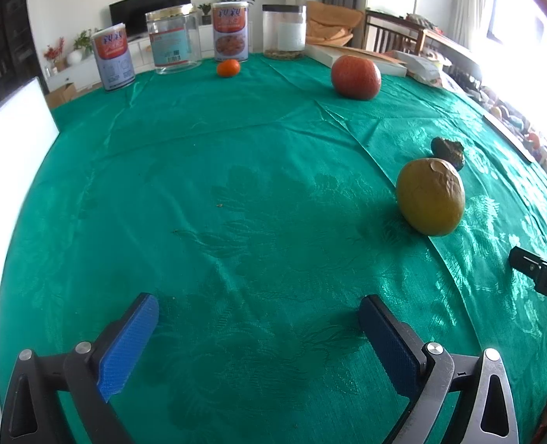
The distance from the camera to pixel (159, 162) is 6.9 in.
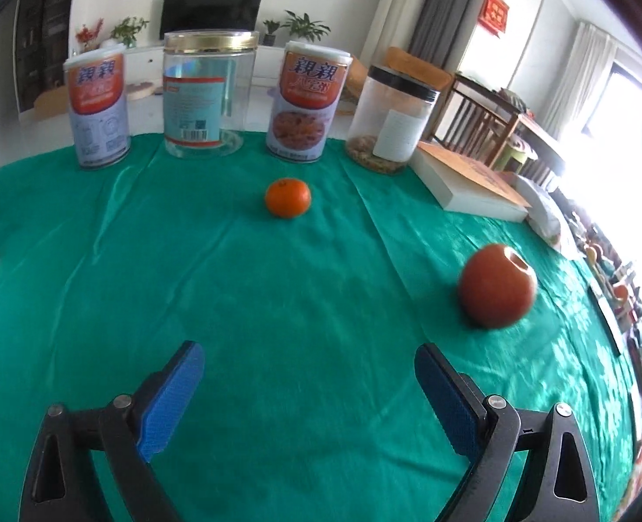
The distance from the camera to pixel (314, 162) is 10.7 in.
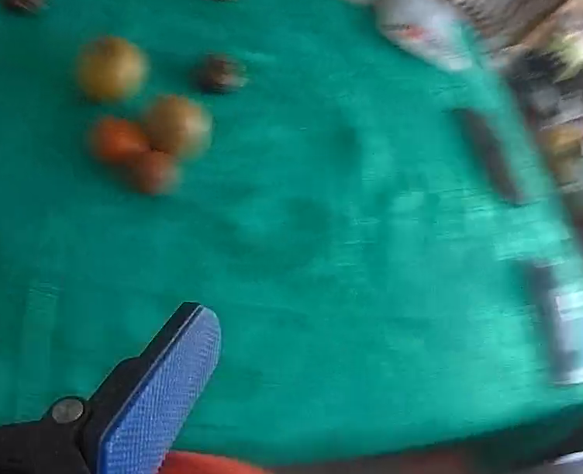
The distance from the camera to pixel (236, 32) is 18.9 in.
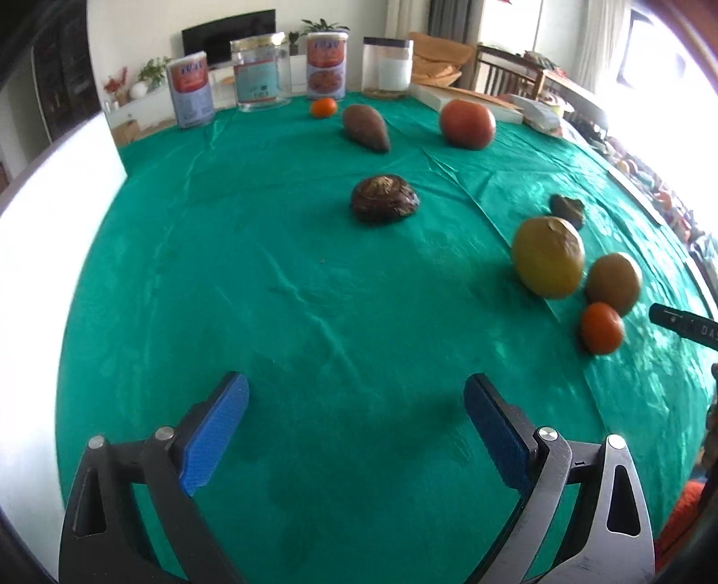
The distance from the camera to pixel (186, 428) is 2.7 in.
